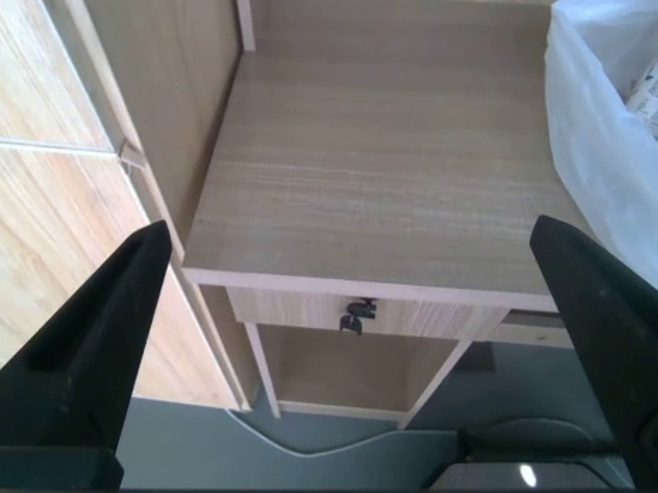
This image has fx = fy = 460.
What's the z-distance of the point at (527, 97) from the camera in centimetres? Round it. 57 cm
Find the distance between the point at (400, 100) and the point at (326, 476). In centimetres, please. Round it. 79 cm
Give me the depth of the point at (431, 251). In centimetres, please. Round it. 44 cm
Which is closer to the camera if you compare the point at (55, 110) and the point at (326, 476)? The point at (55, 110)
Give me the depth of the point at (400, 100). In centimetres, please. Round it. 55 cm
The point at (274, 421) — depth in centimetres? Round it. 103 cm
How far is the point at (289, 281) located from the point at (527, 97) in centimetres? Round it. 37 cm
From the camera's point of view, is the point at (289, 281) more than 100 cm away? No
